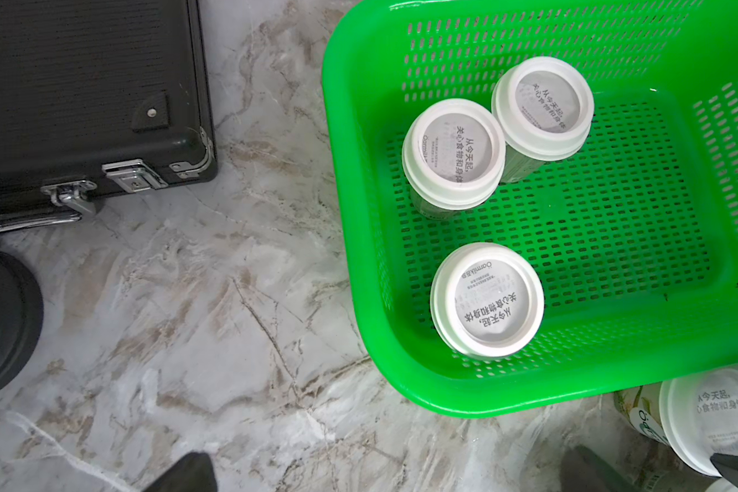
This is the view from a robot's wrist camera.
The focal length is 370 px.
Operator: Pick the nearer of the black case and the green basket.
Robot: black case
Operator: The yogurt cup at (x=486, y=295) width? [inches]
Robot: 2.8
